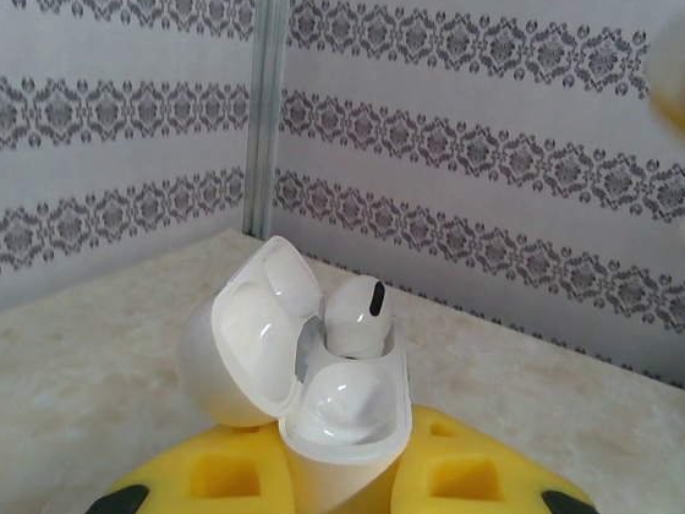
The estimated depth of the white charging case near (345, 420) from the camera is three inches.
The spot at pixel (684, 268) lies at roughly twenty-three inches from the camera.
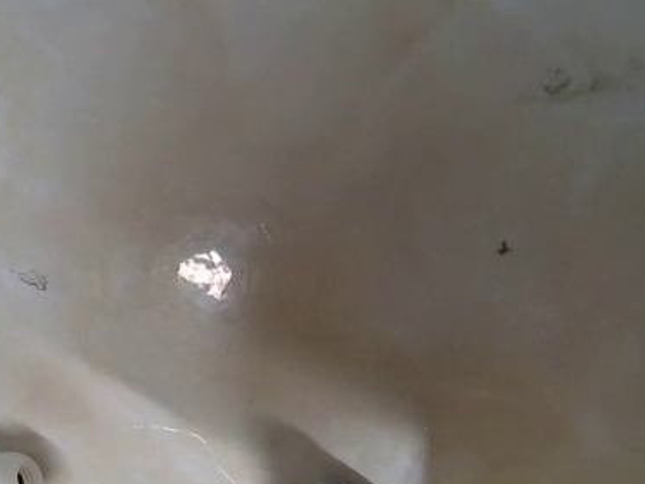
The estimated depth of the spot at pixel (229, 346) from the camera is four inches.
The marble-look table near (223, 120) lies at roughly four inches from the camera.
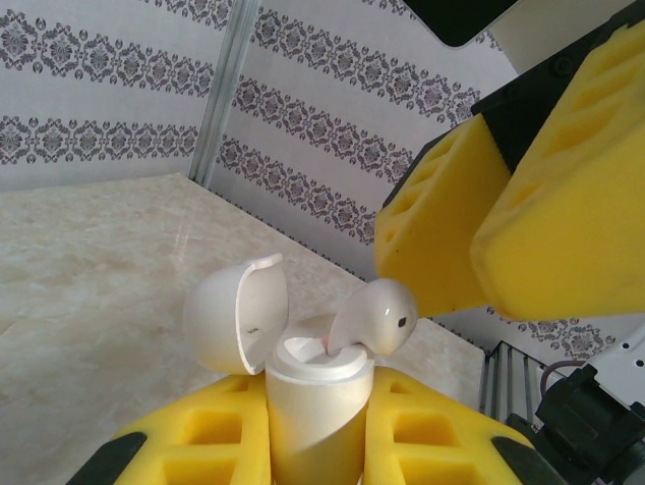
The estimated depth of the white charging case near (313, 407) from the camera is three inches.
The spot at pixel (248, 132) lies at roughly thirty-four inches from the camera.
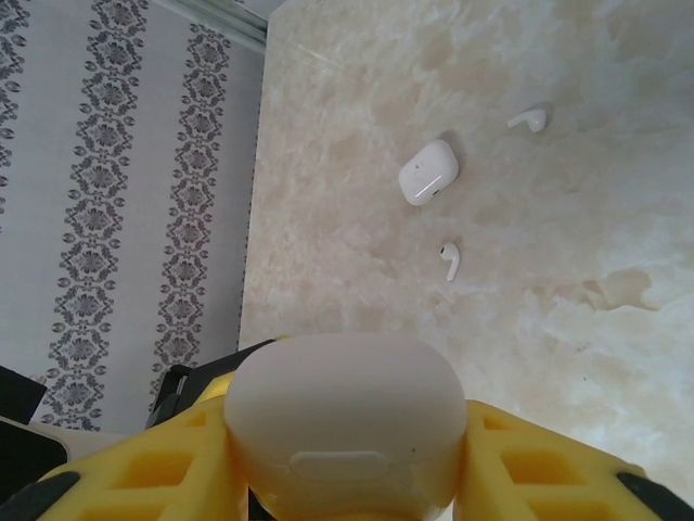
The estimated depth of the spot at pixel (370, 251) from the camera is eighteen inches.
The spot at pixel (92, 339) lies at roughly twenty-three inches from the camera.
